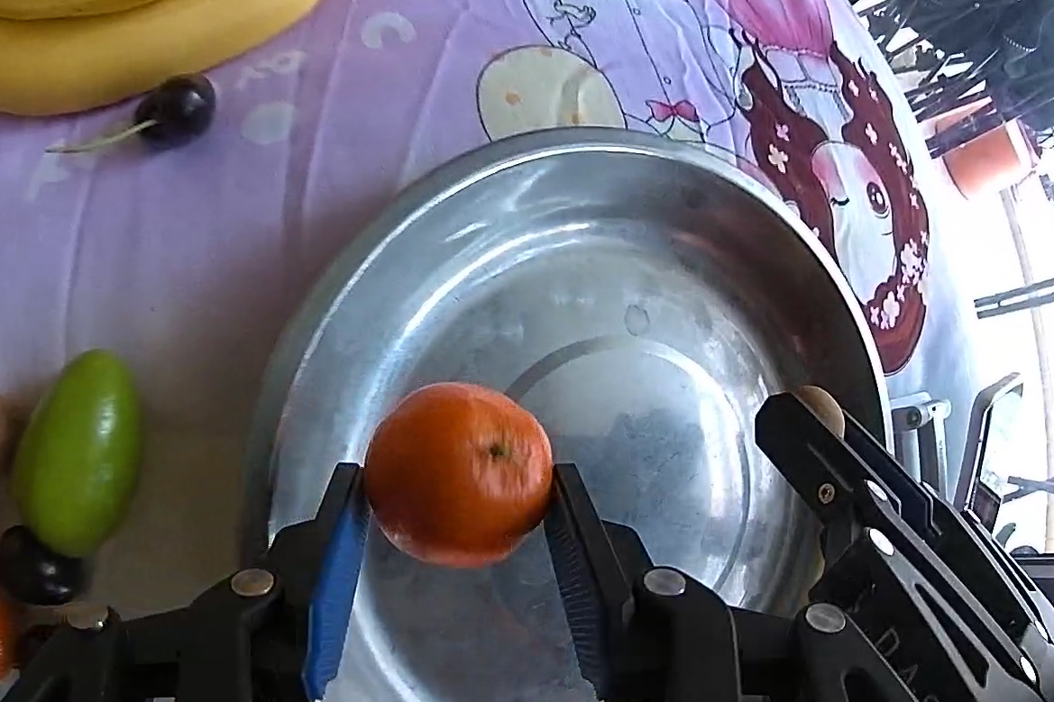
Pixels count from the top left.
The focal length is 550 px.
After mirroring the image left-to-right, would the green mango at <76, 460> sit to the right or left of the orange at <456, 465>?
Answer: Right
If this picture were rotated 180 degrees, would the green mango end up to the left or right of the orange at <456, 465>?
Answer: Right
